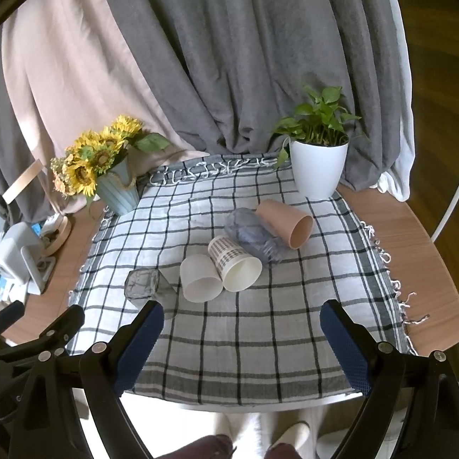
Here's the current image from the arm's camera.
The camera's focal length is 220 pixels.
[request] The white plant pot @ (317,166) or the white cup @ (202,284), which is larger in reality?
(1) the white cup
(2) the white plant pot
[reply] (2)
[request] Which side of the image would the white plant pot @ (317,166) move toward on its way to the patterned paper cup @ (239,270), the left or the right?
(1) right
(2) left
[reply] (2)
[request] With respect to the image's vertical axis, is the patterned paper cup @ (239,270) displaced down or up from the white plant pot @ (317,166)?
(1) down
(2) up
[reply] (1)
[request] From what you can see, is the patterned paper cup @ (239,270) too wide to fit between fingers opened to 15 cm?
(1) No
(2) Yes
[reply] (1)
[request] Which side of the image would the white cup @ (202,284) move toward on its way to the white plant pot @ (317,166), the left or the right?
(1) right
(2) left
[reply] (1)
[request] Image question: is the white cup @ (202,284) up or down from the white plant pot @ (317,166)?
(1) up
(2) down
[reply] (2)
